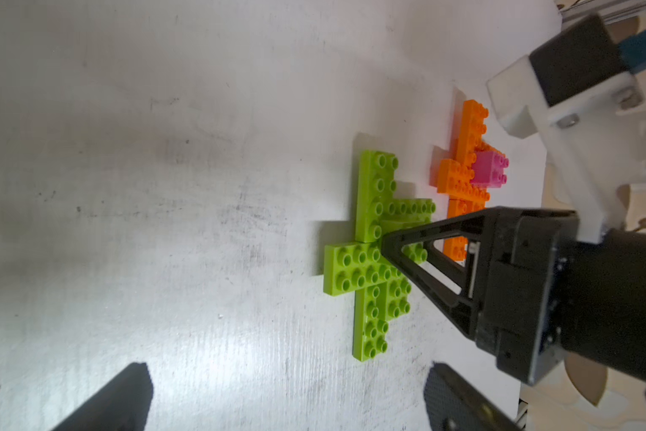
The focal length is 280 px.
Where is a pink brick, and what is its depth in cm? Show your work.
Location: (489, 169)
Opposite edges: (488, 188), (491, 151)
Apparent size = √((491 − 488)² + (188 − 151)²) = 37 px
Physical size ≈ 3.5 cm
Distance from the camera = focal length × physical size ÷ apparent size = 280 × 3.5 ÷ 37 = 26.5 cm
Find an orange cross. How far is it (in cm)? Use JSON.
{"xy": [464, 175], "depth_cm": 28.6}
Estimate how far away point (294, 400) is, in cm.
20.5
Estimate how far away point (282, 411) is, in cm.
19.8
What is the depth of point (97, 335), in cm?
13.0
